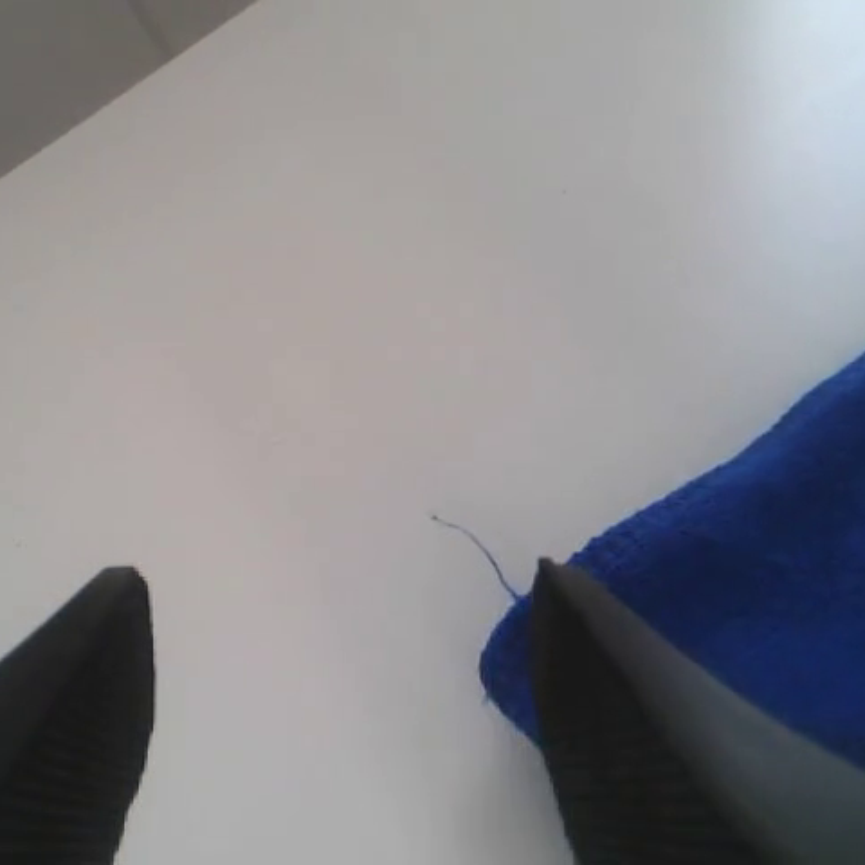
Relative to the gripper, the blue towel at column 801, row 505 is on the right.
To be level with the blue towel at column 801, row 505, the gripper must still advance 8 centimetres.
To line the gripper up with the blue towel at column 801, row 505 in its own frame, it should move 10 centimetres to the right and 2 centimetres down.
